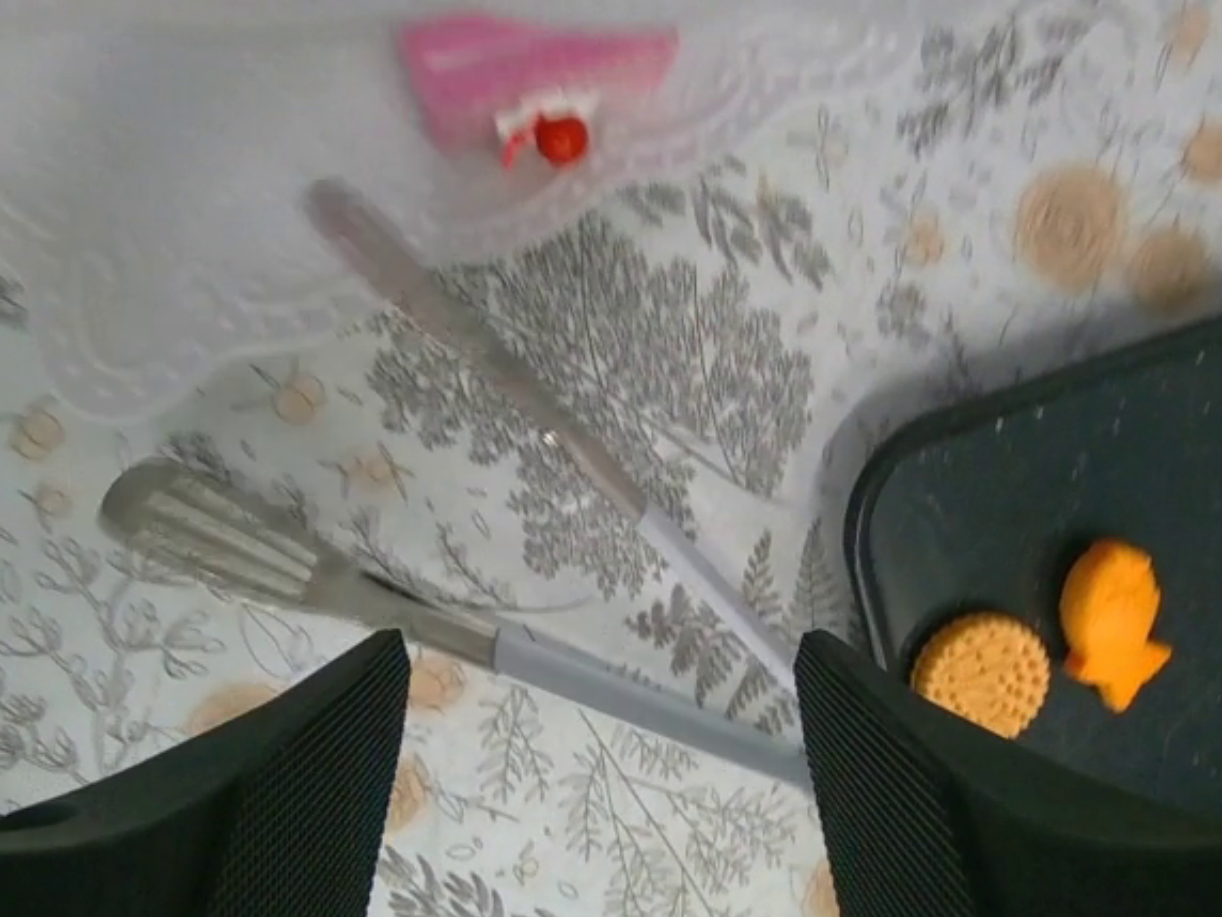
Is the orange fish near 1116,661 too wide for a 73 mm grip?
no
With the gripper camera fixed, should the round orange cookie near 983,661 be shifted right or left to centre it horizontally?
left
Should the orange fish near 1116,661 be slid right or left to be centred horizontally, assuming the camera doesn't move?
left
